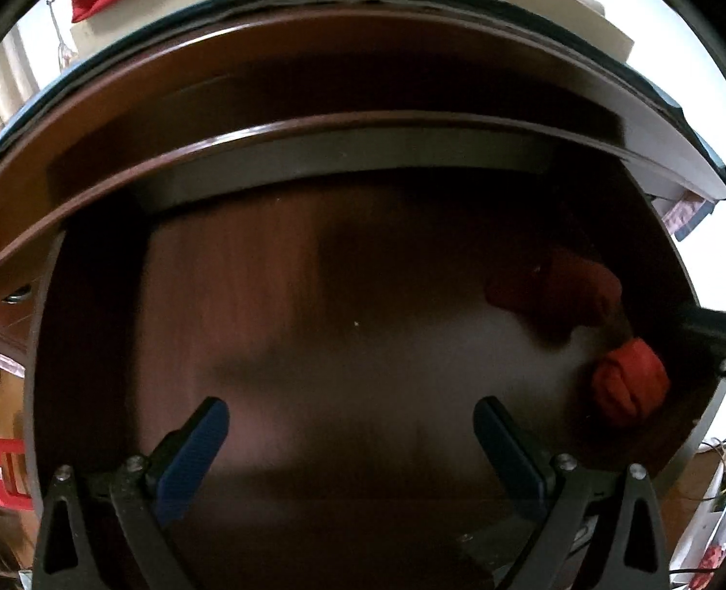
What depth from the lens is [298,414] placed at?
0.14 meters

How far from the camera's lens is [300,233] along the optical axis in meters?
0.19

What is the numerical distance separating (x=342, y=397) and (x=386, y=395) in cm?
2.2

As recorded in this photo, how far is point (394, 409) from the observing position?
14.2 cm

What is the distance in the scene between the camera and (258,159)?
177 millimetres

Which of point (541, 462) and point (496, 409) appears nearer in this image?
point (541, 462)

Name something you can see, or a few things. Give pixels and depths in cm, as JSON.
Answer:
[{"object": "open drawer", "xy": [271, 294], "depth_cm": 16.5}]

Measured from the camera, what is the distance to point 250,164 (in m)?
0.18

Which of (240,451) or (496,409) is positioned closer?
(496,409)

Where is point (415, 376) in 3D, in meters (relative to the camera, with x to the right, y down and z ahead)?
(0.028, 0.042, 0.150)

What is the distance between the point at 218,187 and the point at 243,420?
0.16 meters

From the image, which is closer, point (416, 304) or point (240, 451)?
point (240, 451)

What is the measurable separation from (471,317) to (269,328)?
0.12m

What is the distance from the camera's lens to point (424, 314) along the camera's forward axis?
16.5cm

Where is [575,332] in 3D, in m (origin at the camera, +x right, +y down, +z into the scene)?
(0.146, 0.022, 0.163)

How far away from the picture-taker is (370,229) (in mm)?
189

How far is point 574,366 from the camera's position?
0.15 meters

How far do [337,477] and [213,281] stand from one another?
134 millimetres
